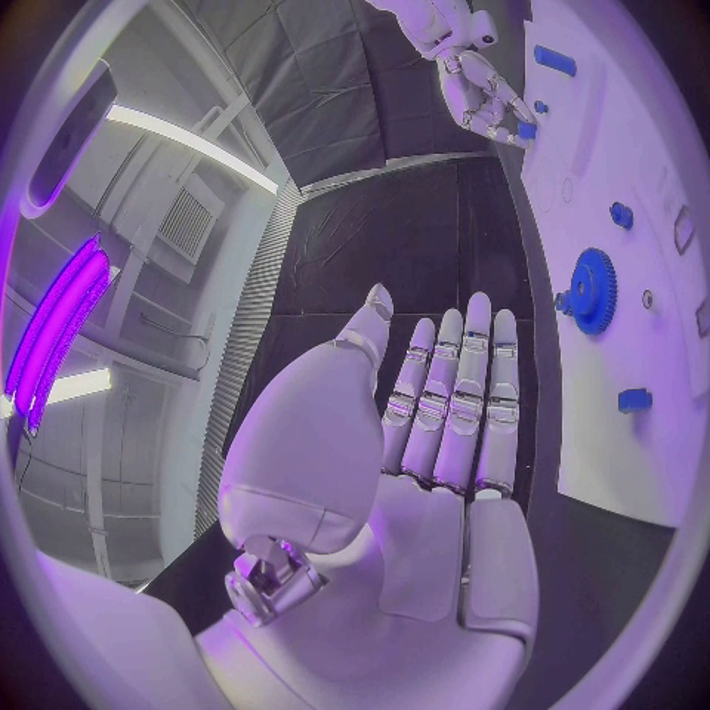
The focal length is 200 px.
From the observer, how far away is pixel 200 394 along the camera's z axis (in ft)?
4.01

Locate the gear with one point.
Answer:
(592,289)

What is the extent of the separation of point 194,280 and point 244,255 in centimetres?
64.3

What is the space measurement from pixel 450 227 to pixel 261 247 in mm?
1358

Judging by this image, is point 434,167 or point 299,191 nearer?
point 434,167

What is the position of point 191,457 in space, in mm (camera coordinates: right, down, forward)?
(-1232, 586, 1105)

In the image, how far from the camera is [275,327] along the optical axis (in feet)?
3.37

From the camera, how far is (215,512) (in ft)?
2.96

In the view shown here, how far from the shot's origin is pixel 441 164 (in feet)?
2.85

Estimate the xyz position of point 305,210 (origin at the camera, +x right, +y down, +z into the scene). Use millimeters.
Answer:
(-373, -842, 1241)

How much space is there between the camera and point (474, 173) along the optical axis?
0.77m

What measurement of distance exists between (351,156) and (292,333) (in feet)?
3.19

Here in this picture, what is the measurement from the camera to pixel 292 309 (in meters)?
1.01

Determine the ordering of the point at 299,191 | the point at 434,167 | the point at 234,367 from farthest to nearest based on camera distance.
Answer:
1. the point at 299,191
2. the point at 234,367
3. the point at 434,167

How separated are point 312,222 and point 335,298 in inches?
22.56

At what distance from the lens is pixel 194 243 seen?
1464 mm

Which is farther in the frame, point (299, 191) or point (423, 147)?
point (299, 191)

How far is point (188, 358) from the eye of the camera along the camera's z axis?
1.37 m
